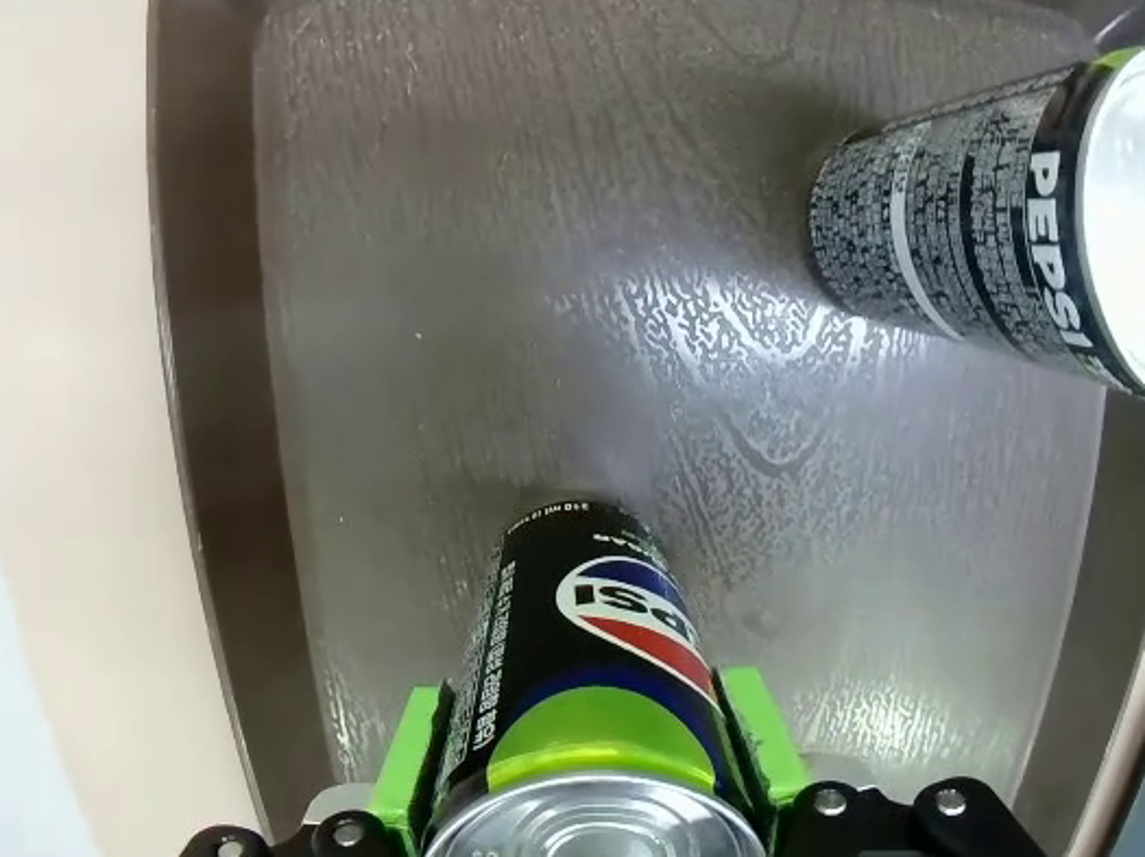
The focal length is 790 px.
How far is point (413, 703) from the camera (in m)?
0.139
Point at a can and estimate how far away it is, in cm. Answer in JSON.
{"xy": [594, 849], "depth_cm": 10.2}
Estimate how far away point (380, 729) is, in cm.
23.2
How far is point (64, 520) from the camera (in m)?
0.206
